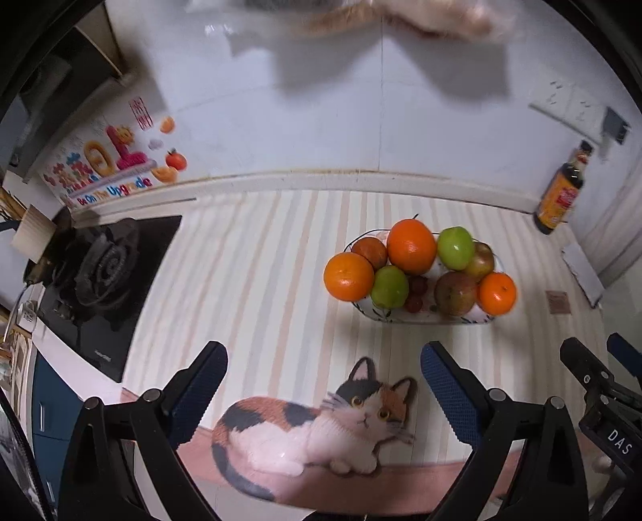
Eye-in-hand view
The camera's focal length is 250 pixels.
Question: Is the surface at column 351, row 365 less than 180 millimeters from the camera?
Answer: no

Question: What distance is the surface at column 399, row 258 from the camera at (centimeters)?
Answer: about 32 centimeters

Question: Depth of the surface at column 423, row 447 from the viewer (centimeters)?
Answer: about 24 centimeters

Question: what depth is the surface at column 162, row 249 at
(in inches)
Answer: about 18 inches

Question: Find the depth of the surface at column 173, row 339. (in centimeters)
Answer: about 35 centimeters

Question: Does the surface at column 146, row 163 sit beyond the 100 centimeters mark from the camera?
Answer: no

